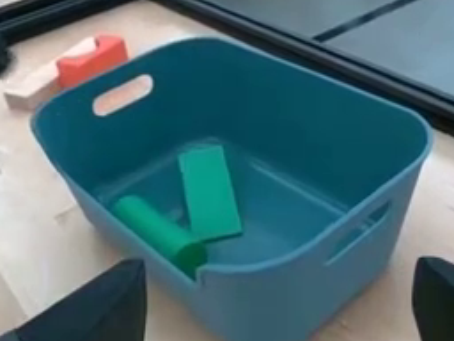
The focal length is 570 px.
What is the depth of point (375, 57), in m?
2.262
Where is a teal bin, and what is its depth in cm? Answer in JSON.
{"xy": [373, 151], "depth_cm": 31.5}
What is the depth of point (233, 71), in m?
0.381
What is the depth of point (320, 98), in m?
0.332
